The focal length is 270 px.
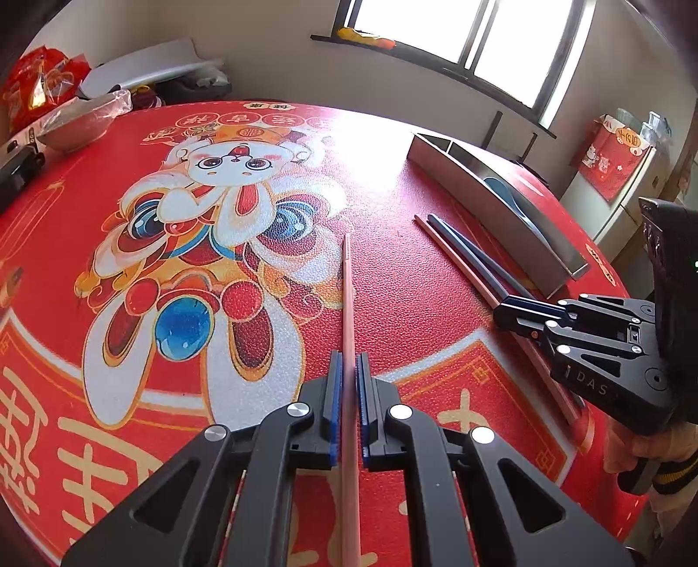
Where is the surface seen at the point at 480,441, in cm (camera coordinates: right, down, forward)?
(3.9, 4.4, 6.3)

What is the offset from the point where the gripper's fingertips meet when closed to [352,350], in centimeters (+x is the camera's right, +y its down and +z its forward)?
(0.3, -0.4, 0.5)

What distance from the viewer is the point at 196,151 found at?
9.61 inches

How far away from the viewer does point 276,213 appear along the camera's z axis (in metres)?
0.197

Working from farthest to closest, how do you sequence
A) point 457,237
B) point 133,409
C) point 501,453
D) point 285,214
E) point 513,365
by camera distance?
point 457,237 → point 285,214 → point 513,365 → point 133,409 → point 501,453

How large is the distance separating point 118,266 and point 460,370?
23.1 centimetres

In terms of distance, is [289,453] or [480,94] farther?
[480,94]

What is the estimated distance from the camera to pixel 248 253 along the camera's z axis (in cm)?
16.6

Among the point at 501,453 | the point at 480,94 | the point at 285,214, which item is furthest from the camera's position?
the point at 480,94

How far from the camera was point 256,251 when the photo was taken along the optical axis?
0.551ft

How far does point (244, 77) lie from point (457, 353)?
50.64 inches

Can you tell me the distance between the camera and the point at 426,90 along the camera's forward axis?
990 mm

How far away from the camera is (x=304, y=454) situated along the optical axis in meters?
0.067

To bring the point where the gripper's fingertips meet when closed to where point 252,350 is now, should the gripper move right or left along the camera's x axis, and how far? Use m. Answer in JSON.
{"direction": "left", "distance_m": 0.047}

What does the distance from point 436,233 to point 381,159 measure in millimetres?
156

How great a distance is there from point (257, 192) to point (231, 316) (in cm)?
12.5

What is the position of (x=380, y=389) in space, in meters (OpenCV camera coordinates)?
(0.013, 0.037, 0.095)

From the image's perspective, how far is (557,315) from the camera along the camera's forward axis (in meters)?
0.144

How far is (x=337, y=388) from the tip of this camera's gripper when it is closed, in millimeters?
36

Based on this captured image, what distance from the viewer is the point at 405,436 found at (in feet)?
0.234

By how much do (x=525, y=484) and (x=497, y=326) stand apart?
0.147 m

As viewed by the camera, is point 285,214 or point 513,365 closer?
point 513,365

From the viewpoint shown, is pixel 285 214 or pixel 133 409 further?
pixel 285 214

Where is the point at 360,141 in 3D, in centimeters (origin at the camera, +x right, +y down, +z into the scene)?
(2.1, -21.9, 35.1)

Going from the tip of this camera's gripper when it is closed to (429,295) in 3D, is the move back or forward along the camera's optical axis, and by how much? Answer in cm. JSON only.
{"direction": "forward", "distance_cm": 4.8}

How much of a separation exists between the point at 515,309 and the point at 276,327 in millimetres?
154

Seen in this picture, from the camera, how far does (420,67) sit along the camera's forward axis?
0.894 m
